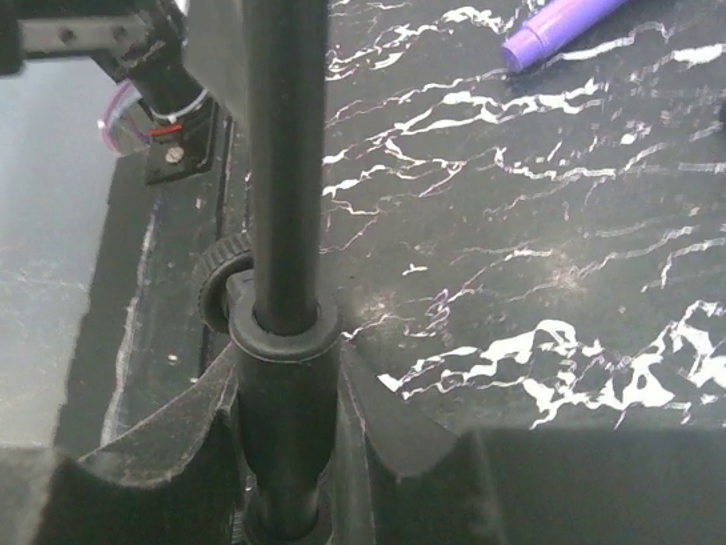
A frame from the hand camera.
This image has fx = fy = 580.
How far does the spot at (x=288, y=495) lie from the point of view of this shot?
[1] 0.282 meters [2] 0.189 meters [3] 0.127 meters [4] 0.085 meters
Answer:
[3]
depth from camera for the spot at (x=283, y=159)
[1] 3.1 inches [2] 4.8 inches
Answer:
[1]
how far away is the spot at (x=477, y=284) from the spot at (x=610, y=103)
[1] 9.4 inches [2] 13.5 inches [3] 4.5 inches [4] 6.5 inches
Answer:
[4]
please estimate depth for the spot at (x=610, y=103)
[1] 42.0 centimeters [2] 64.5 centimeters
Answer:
[1]
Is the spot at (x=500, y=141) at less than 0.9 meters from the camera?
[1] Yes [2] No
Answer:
[1]
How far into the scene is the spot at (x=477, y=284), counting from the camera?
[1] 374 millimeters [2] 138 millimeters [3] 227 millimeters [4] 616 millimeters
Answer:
[1]
